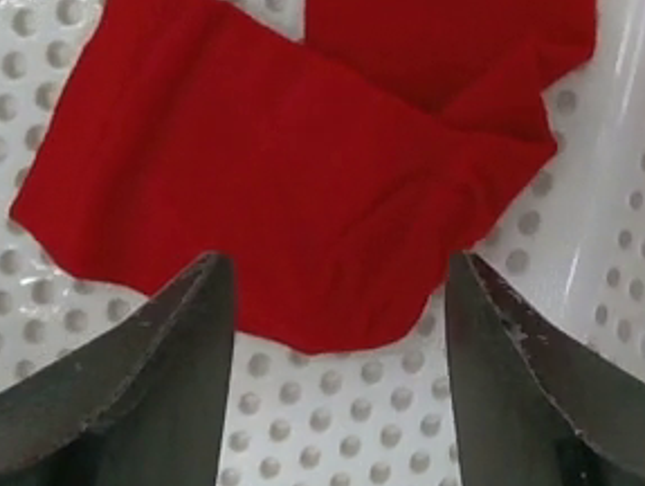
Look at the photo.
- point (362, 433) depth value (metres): 0.260
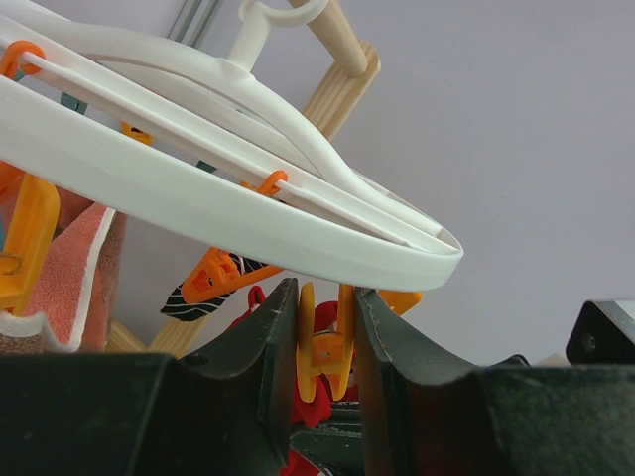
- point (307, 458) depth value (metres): 0.178
